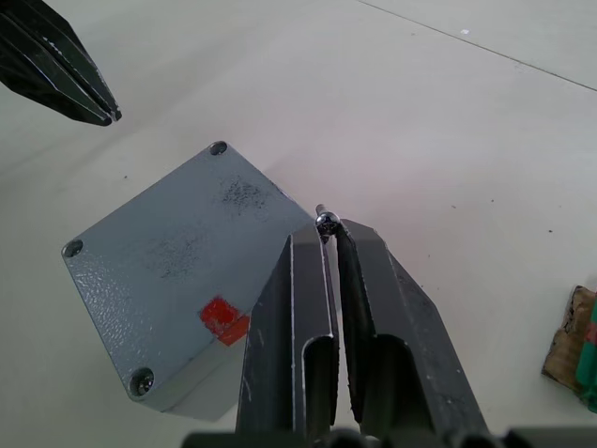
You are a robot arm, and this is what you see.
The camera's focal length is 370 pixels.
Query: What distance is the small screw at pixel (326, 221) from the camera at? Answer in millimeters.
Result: 108 mm
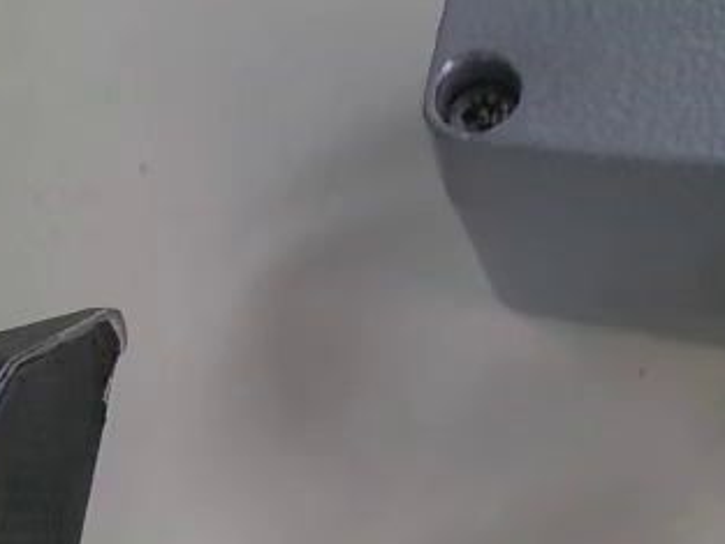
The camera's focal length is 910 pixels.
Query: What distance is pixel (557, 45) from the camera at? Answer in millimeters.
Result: 82 mm
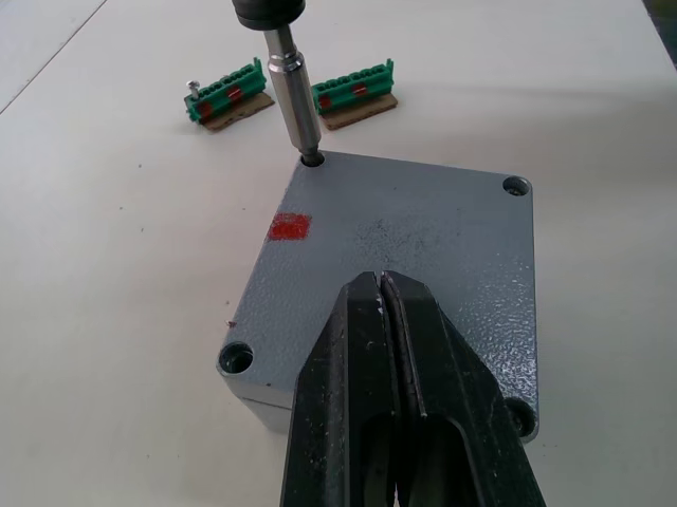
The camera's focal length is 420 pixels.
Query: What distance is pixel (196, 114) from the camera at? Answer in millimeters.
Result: 207 mm
